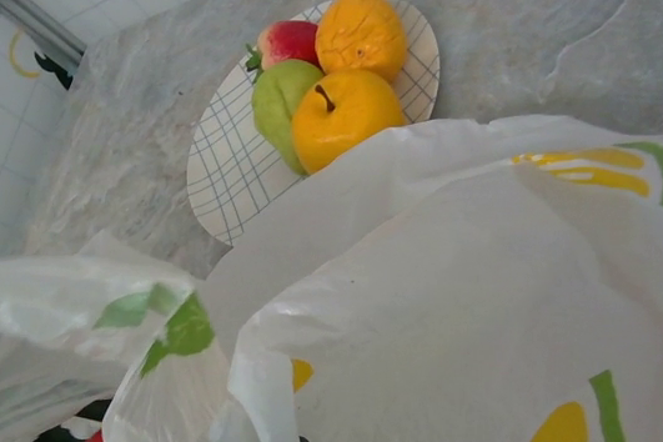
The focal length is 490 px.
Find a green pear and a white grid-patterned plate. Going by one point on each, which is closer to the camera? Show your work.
Green pear: at (282, 85), depth ≈ 36.9 cm
White grid-patterned plate: at (237, 172), depth ≈ 45.9 cm
Compare the depths: 36.9 < 45.9
Closer: green pear
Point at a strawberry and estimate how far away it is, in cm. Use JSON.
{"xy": [287, 40], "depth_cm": 40.7}
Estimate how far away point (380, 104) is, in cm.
30.9
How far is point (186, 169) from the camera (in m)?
0.52
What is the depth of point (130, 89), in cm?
66.0
